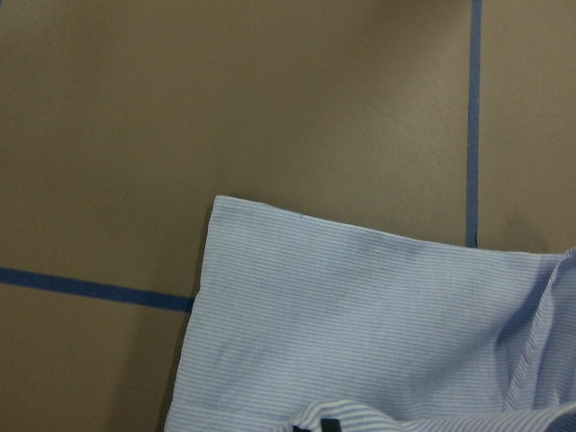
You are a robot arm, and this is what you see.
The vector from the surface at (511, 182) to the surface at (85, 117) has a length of 13.3 inches.
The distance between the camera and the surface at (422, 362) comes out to 11.0 inches.
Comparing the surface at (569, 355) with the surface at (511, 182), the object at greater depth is the surface at (511, 182).
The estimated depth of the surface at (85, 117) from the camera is 12.0 inches.
